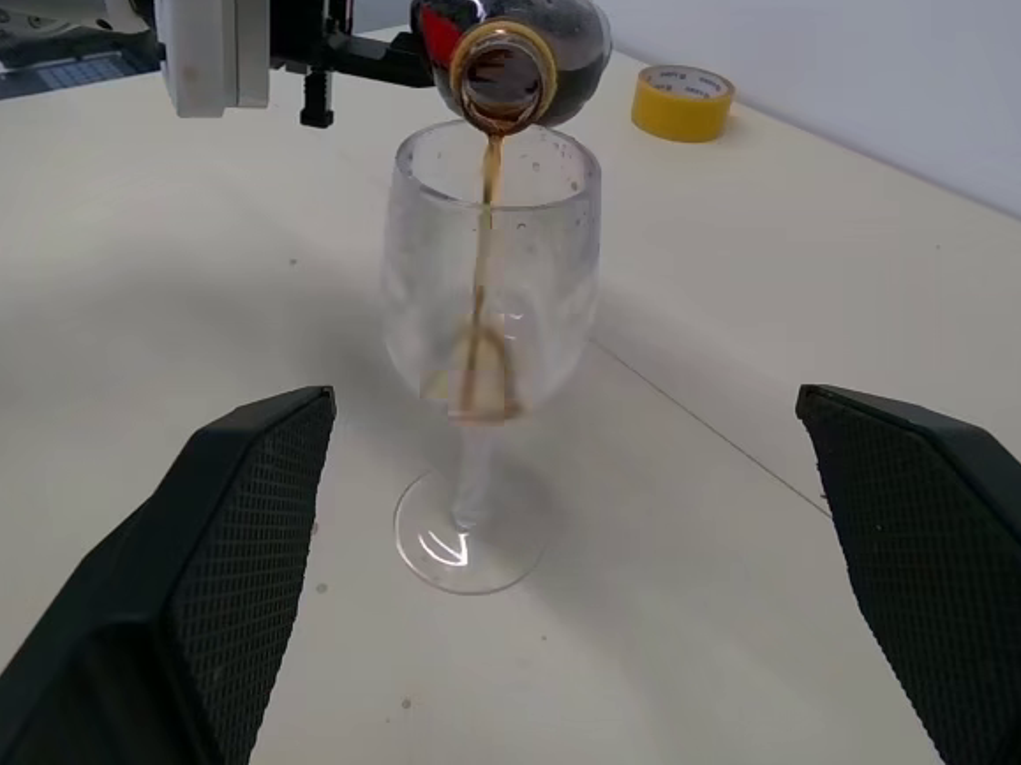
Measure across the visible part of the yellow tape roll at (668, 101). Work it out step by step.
Actual span ≈ 8.5 cm
Opposite edges: (635, 94), (726, 114)
Span in the image = sqrt((726 - 635)^2 + (114 - 94)^2) = 93 px
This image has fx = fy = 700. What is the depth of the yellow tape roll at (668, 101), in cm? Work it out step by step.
Distance = focal length * actual span / span in the image = 700 * 8.5 / 93 = 64.0 cm
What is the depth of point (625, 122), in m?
0.668
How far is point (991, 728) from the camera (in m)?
0.064
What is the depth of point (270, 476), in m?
0.077
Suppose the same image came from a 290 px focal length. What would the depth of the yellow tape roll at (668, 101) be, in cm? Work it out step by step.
Distance = focal length * actual span / span in the image = 290 * 8.5 / 93 = 26.5 cm
